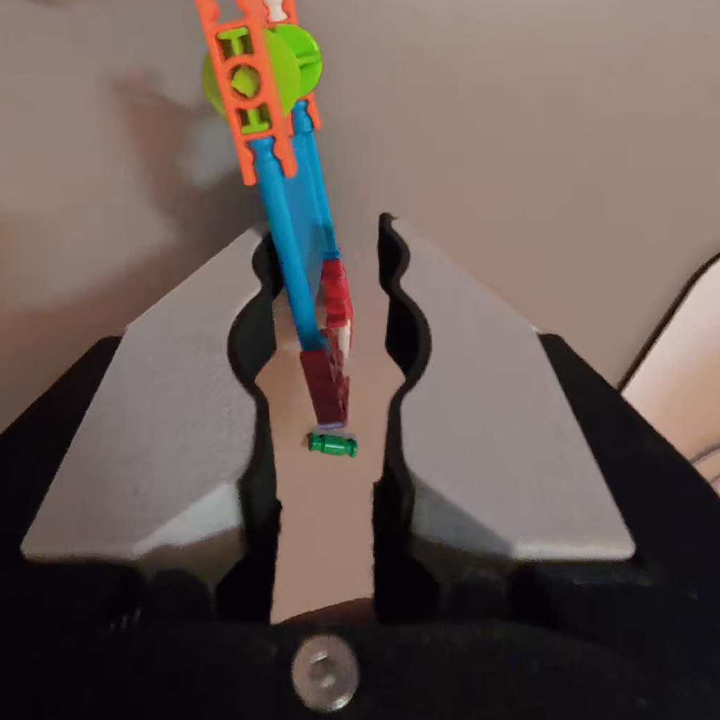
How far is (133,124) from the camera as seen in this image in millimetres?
149

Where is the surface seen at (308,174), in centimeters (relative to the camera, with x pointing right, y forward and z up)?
(-1.3, 13.3, 4.6)

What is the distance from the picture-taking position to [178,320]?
0.095 meters

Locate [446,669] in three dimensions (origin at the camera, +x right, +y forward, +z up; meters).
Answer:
(0.007, 0.055, -0.026)

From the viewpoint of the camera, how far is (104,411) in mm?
79

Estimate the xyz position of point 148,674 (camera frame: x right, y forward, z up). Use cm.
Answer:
(-1.8, 5.3, -2.6)

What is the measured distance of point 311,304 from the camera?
0.119 metres

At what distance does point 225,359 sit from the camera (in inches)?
3.48

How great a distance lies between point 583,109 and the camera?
0.170 metres

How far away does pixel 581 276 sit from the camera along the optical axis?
201 millimetres

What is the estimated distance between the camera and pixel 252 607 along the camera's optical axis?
9.87 inches

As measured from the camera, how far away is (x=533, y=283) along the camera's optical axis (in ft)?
0.653

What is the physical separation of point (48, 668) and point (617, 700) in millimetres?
48
